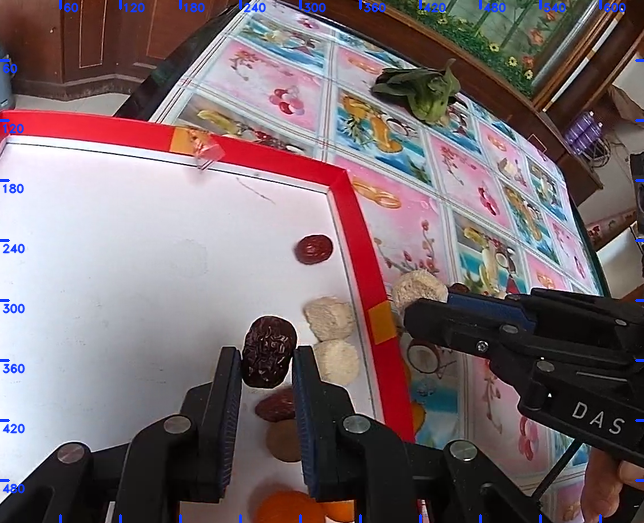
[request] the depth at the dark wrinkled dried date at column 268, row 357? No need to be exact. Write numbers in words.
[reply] Eleven centimetres
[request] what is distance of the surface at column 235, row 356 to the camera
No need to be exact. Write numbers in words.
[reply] Eleven centimetres
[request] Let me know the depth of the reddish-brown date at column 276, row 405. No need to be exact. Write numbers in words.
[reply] Seventeen centimetres
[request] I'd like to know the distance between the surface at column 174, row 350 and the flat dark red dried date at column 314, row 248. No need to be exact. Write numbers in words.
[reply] Eleven centimetres
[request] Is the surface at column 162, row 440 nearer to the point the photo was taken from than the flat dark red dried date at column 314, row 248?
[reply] Yes
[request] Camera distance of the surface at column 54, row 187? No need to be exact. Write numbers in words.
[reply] Seventeen centimetres
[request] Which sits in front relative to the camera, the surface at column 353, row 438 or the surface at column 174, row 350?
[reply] The surface at column 353, row 438
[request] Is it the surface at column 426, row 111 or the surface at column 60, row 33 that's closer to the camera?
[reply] The surface at column 426, row 111
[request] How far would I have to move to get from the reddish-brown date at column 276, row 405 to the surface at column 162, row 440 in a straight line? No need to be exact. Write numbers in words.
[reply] Ten centimetres
